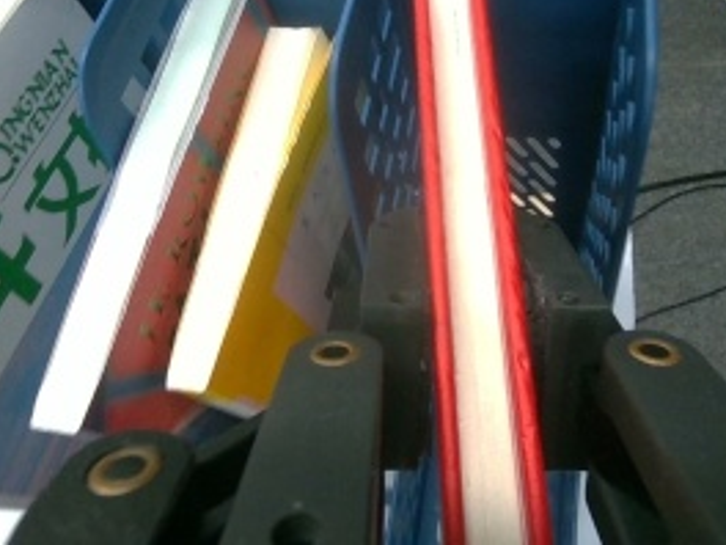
How long do you think the yellow-spined book is? Roughly is fine.
I'd guess 14 cm.

